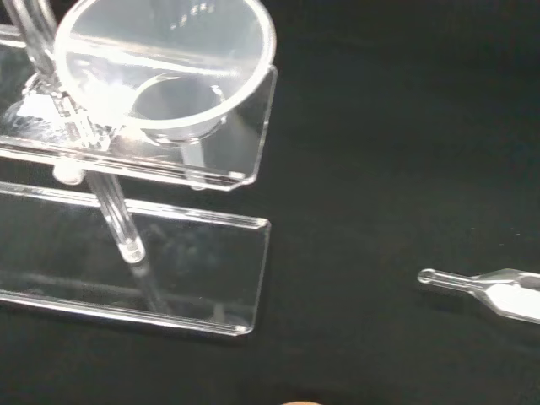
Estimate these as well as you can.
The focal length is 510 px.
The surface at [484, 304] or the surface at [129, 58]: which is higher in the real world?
the surface at [129, 58]
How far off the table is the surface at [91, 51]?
19.6cm
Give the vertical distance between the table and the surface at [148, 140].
17.6cm
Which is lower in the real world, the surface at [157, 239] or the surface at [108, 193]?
the surface at [157, 239]
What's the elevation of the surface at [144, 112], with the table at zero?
17.7cm
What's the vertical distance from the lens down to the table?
36.1cm
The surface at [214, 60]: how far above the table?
19.3cm
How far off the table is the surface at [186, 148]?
17.7cm
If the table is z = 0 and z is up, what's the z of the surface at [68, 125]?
17.1cm
